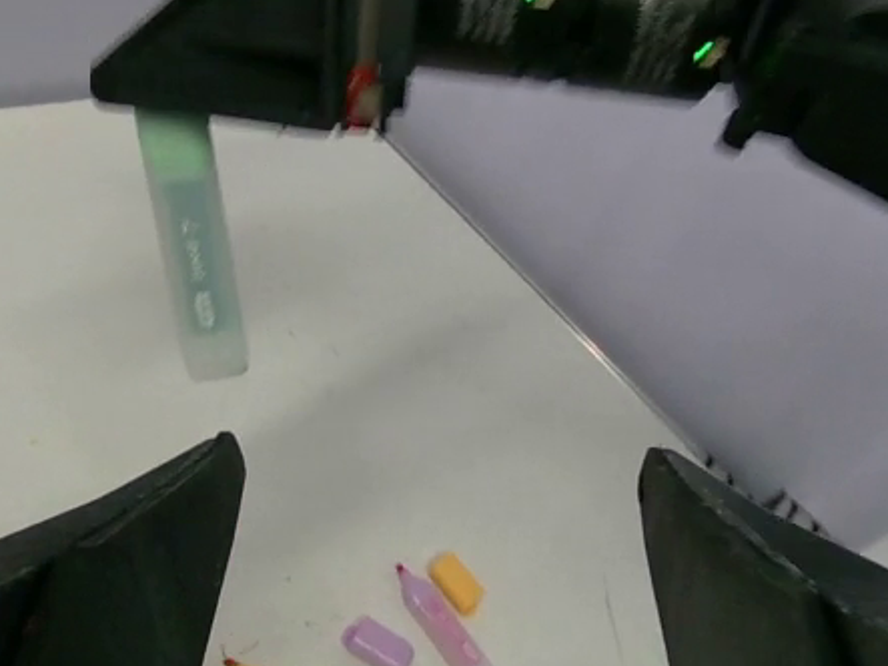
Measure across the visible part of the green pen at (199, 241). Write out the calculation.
Physical span ≈ 2.3 cm
Endpoints: (161, 248), (228, 236)
Apparent span = √((228 - 161)² + (248 - 236)²) = 68 px
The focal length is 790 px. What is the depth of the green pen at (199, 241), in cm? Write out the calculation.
Distance = focal length · physical span / apparent span = 790 · 2.3 / 68 = 26.7 cm
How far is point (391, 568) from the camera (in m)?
0.552
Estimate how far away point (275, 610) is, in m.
0.494
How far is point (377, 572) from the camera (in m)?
0.545
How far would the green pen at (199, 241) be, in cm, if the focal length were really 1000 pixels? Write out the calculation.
Distance = focal length · physical span / apparent span = 1000 · 2.3 / 68 = 33.8 cm
